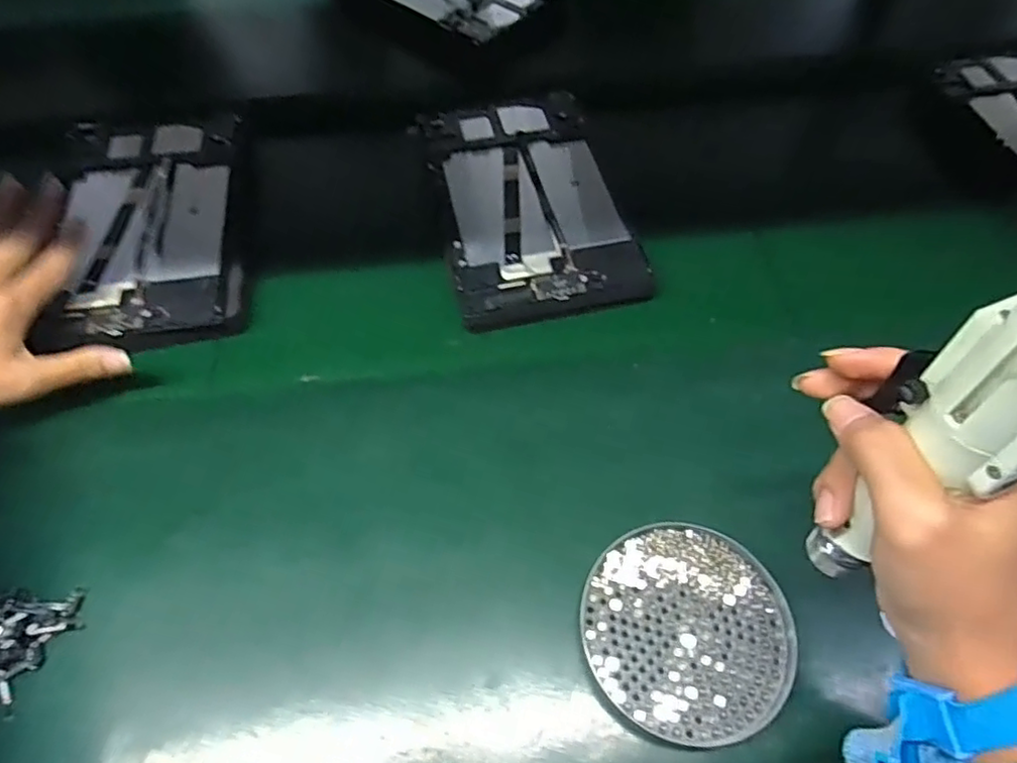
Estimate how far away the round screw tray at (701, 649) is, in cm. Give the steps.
Edges: (685, 522), (686, 748)
Real size ≈ 12.7 cm
Apparent size = √((686 - 685)² + (748 - 522)²) = 226 px
Focal length ≈ 630 px
Depth = focal length × real size / apparent size = 630 × 12.7 / 226 = 35.4 cm
